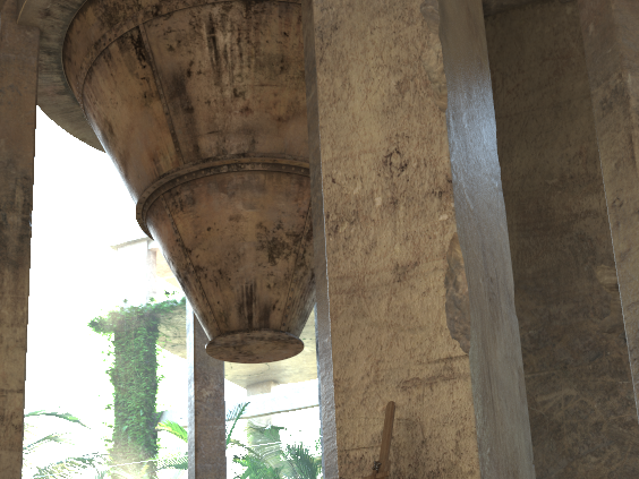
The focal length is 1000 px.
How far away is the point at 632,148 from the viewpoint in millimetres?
5828

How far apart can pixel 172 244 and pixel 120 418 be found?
36824 millimetres

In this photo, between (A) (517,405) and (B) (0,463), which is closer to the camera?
(A) (517,405)

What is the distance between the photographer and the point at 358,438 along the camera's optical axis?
4.30m

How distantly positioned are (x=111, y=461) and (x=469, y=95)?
131 ft

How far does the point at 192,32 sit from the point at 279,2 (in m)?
0.70

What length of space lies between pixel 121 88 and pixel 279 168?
1.49 m

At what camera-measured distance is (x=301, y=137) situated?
26.2 ft

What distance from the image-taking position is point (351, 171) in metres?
4.82

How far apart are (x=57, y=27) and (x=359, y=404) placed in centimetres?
547

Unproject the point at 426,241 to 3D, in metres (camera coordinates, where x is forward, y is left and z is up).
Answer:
(4.52, -0.47, -0.02)

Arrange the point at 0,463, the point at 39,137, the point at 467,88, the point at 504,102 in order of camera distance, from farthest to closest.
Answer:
the point at 39,137 → the point at 504,102 → the point at 0,463 → the point at 467,88

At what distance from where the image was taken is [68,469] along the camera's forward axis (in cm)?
3776

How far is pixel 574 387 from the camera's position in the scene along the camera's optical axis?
755cm

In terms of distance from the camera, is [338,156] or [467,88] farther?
[467,88]

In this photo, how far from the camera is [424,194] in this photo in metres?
4.62

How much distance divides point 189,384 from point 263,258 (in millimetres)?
2682

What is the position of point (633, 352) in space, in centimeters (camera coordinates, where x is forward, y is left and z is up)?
(556, -172, -63)

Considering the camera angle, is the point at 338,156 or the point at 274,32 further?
the point at 274,32

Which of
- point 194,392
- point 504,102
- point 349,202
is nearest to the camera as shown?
point 349,202

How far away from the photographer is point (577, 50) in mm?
8582

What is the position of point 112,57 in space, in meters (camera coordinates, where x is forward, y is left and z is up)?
(8.23, 1.68, 1.47)

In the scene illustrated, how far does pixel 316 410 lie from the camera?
23356mm
